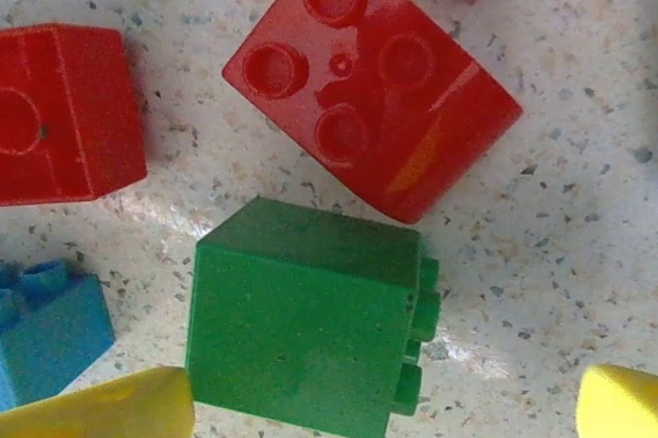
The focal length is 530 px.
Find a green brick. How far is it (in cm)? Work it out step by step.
Position in the image: (303, 319)
Endpoints: (191, 293), (420, 342)
Apparent size = √((420 − 191)² + (342 − 293)²) = 234 px
Physical size ≈ 4.1 cm
Depth = focal length × physical size ÷ apparent size = 530 × 4.1 ÷ 234 = 9.3 cm
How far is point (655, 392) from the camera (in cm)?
7.7
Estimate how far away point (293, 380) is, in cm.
9.3
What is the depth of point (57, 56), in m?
0.091
